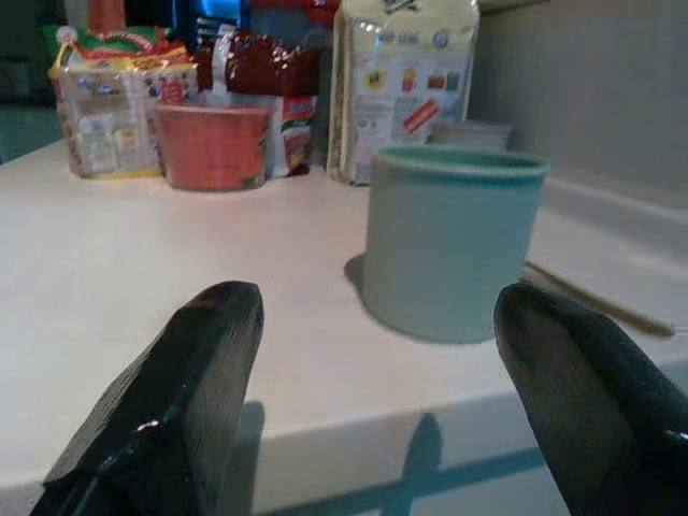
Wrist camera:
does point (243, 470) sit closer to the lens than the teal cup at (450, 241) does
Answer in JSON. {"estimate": true}
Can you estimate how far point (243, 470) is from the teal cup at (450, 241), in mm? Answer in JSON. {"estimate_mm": 117}
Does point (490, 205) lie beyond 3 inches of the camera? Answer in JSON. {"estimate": true}
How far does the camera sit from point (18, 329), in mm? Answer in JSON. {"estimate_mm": 192}
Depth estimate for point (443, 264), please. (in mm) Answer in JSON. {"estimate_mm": 189}
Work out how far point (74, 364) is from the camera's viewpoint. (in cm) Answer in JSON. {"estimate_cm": 17.1}
